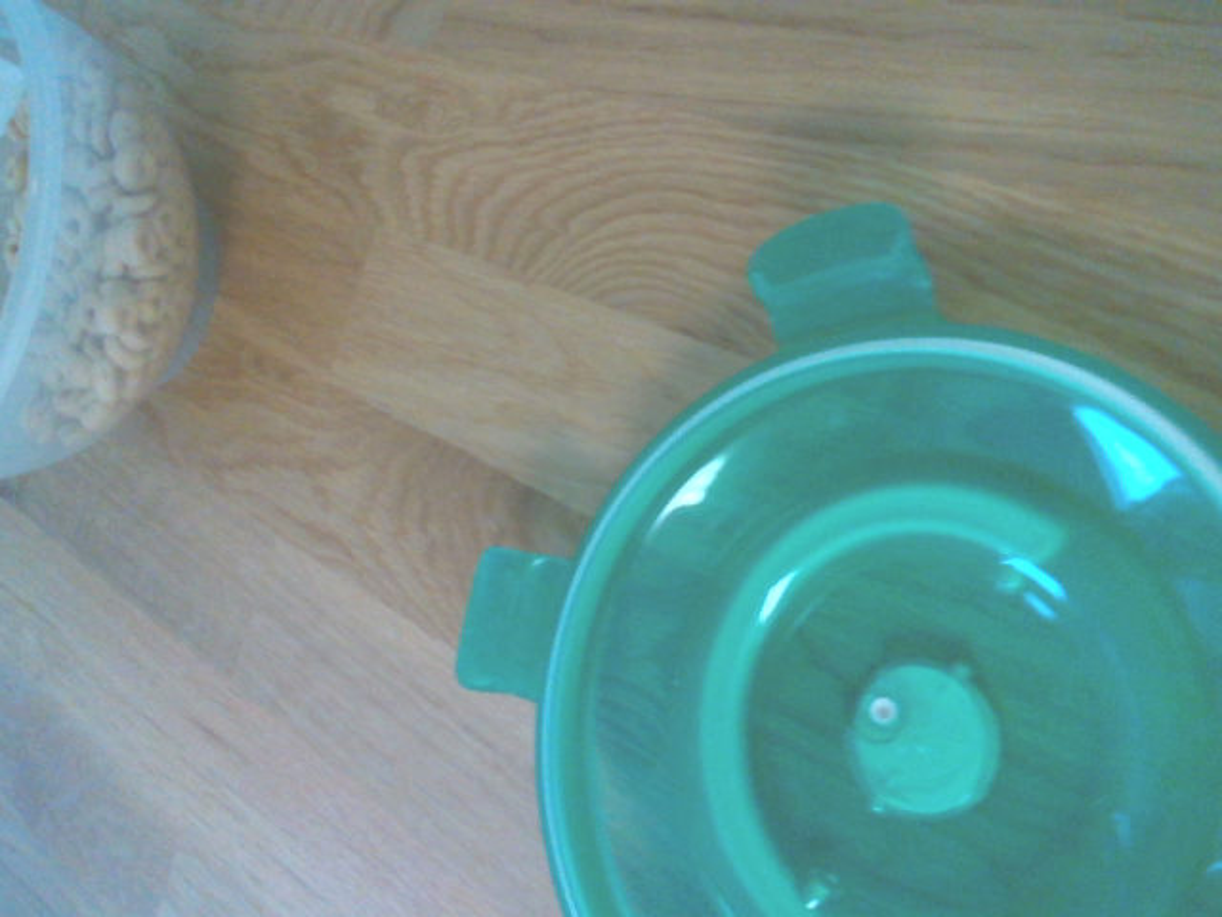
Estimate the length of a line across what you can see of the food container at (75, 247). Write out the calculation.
Actual size ≈ 11.2 cm
Edges: (107, 50), (107, 430)
Size in pixels = 430 - 50 = 380 px
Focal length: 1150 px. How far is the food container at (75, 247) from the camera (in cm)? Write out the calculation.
Distance = focal length · actual size / size in pixels = 1150 · 11.2 / 380 = 33.9 cm
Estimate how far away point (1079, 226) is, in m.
0.227
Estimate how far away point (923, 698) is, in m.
0.232
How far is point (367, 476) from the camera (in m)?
0.336
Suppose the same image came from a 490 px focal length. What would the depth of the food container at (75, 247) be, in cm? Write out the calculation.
Distance = focal length · actual size / size in pixels = 490 · 11.2 / 380 = 14.4 cm
